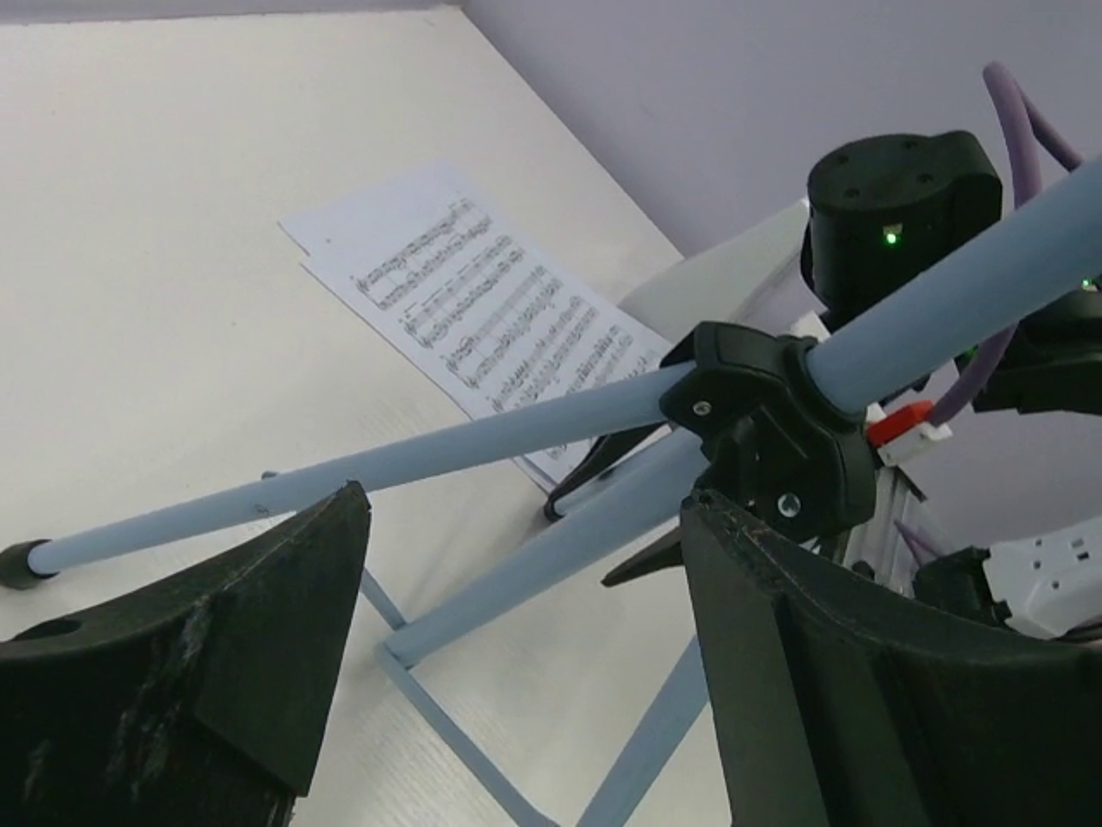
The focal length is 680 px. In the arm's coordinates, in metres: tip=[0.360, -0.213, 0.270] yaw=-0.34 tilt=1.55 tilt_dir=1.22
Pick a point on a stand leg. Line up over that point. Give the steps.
Stand leg: at (648, 495)
Spot straight below the gripper: (253, 741)
Offset right in the picture ≈ 0.055 m
Offset up in the picture ≈ 0.033 m
Picture right, in the arm's axes = (cos(yaw), sin(yaw)) = (cos(-0.34), sin(-0.34)) = (0.943, -0.333)
Picture up, in the arm's axes = (-sin(yaw), cos(yaw)) = (0.333, 0.943)
Move = offset right × picture right + offset up × picture up = 0.055 × (0.943, -0.333) + 0.033 × (0.333, 0.943) = (0.063, 0.013) m
Goal = tip + move = (0.360, -0.213) + (0.063, 0.013) = (0.423, -0.200) m
Length of the move = √(0.063² + 0.013²) = 0.064 m
Lined up already (within 0.02 m)? 0.064 ≥ 0.02, so no
